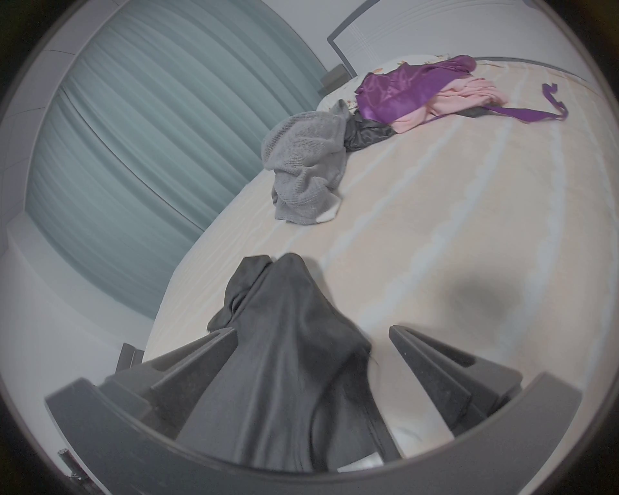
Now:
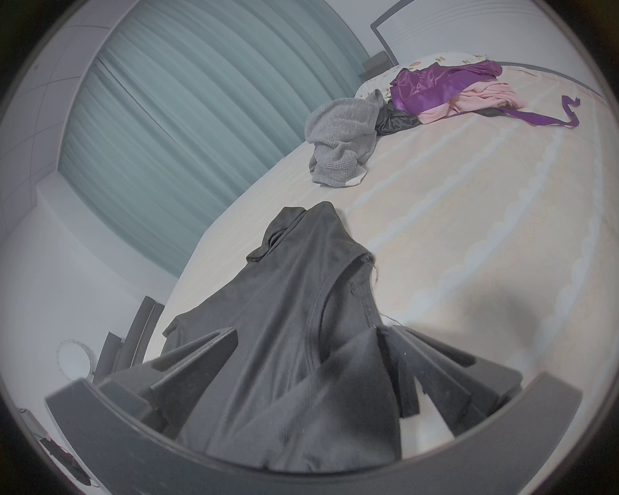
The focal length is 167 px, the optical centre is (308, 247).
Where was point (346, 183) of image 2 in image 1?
[317, 219]
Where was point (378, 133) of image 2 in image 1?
[348, 150]
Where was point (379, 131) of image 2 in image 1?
[348, 147]
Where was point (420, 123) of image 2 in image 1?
[394, 132]
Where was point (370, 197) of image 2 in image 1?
[352, 240]
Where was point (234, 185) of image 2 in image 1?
[202, 218]
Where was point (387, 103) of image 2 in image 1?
[354, 114]
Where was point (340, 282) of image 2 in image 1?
[329, 390]
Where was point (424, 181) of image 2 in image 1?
[422, 213]
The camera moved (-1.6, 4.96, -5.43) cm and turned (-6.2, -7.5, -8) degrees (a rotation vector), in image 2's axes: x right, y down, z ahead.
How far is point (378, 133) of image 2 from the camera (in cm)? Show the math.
Same point in image 1: (348, 150)
Lens distortion: too large to triangulate
Depth ≈ 32.2 cm
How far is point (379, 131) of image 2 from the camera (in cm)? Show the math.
Same point in image 1: (348, 147)
Lens distortion: too large to triangulate
Depth ≈ 31.1 cm
